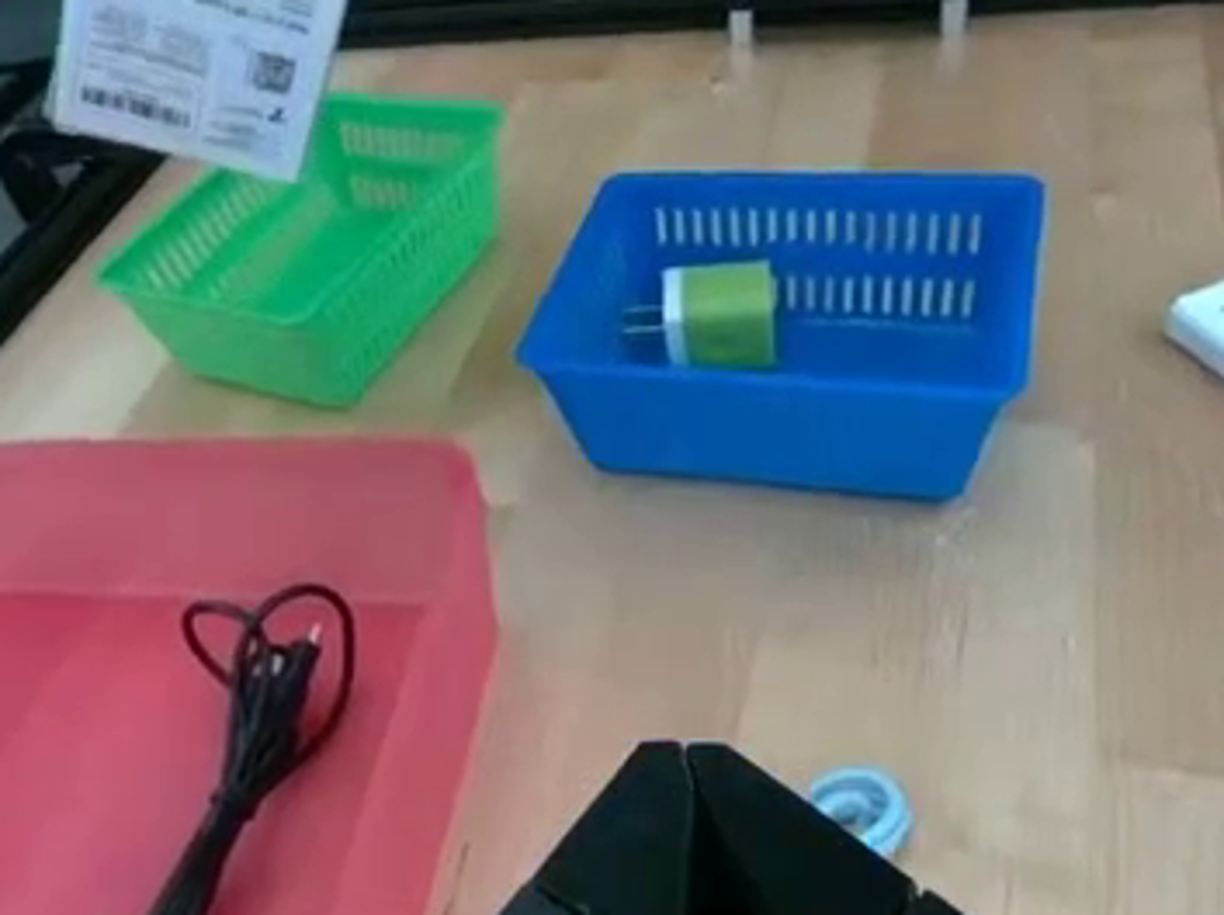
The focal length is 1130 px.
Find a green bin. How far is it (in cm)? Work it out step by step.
Pixel: (299, 247)
Edge pixels: (192, 371), (461, 101)
Span in the image = √((461 - 192)² + (371 - 101)²) = 381 px
Actual span ≈ 16.4 cm
Depth = focal length · actual span / span in the image = 1130 · 16.4 / 381 = 48.6 cm
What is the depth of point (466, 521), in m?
0.307
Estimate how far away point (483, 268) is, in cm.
49.8
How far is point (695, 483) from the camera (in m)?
0.389
